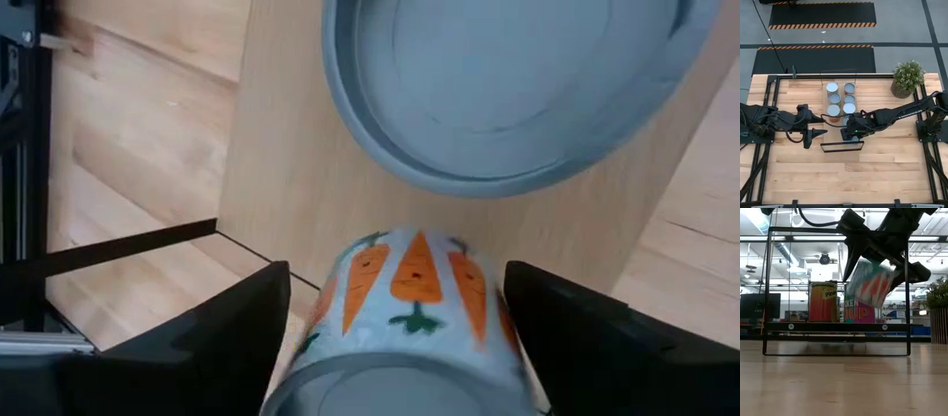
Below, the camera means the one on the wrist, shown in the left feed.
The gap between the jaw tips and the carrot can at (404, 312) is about 1.4 in.
